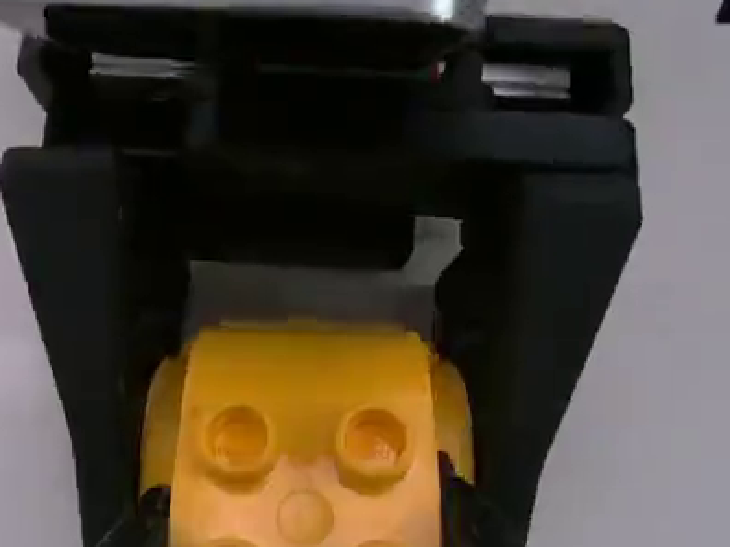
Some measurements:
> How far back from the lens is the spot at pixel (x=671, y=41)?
Its depth is about 0.240 m.
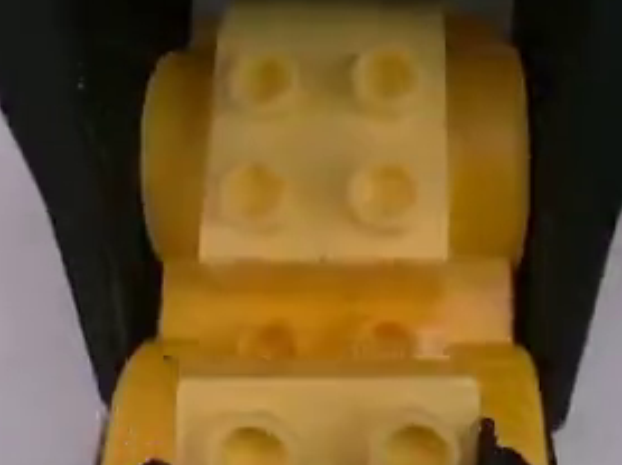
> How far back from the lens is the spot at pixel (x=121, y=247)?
Its depth is about 0.121 m.
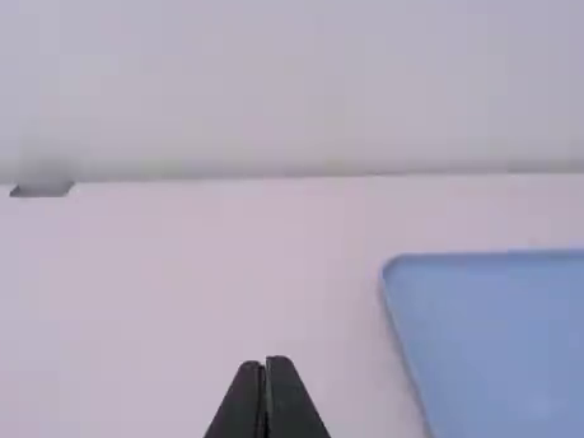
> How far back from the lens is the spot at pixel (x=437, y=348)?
Its depth is about 0.363 m.
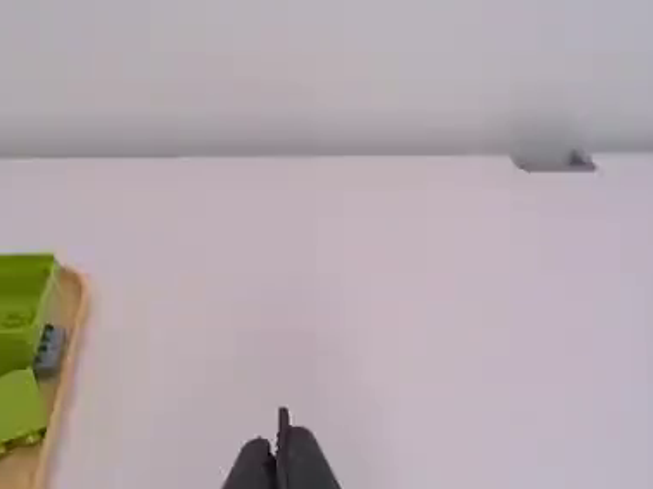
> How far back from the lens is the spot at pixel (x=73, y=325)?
Its depth is about 0.376 m.
